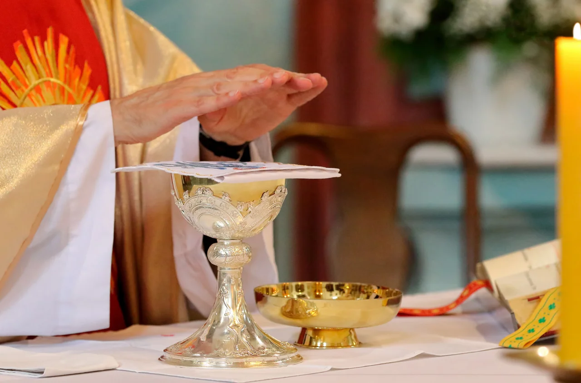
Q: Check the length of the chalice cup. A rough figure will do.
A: 16 cm
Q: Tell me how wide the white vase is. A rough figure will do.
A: 22 cm
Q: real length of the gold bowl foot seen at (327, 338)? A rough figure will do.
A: 6 cm
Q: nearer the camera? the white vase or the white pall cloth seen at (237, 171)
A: The white pall cloth
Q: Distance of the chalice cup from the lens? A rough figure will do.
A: 100 cm
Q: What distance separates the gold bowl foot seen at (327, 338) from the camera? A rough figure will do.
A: 106 cm
